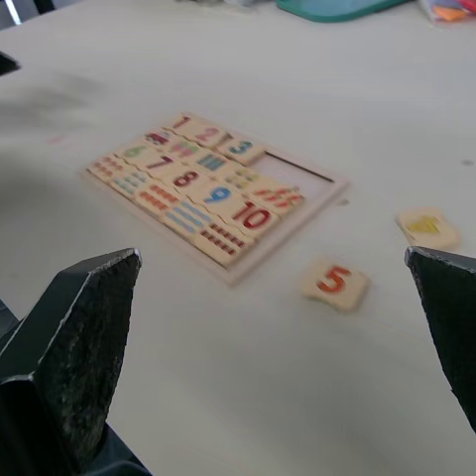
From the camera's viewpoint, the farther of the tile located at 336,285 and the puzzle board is the puzzle board.
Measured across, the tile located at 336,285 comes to 1.4 in.
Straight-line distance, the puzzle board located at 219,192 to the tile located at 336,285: 4.7 in.
